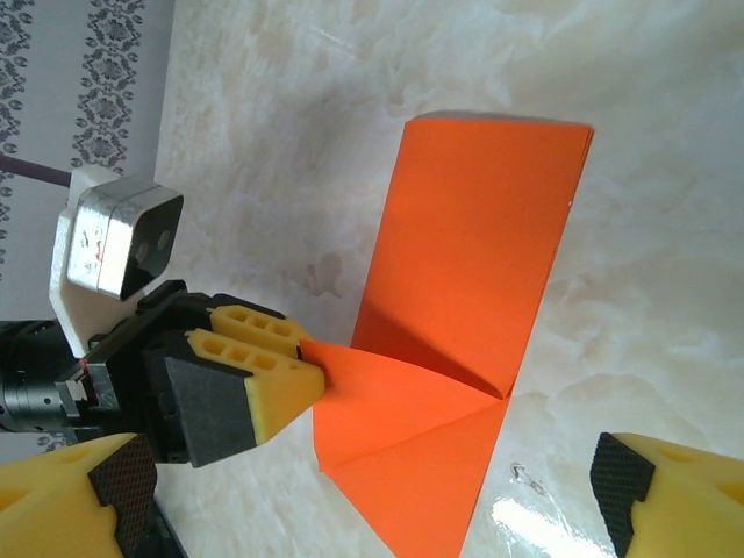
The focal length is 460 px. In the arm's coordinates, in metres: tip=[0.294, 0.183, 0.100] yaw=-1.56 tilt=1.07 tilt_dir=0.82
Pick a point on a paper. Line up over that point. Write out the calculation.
Paper: pixel (477, 233)
Where the gripper would land: (592, 425)
Error right in the image ≈ -0.040 m
Error up in the image ≈ 0.074 m
Image right, in the arm's axes = (cos(yaw), sin(yaw)) = (cos(-1.56), sin(-1.56)) = (0.011, -1.000)
Image up, in the arm's axes = (-sin(yaw), cos(yaw)) = (1.000, 0.011)
Move = error right × image right + error up × image up = -0.040 × (0.011, -1.000) + 0.074 × (1.000, 0.011) = (0.074, 0.041) m
New position = tip + move = (0.294, 0.183) + (0.074, 0.041) = (0.368, 0.224) m
Length of the move = √(0.074² + 0.041²) = 0.085 m
Lined up before the move (within 0.02 m)? 0.085 ≥ 0.02, so no
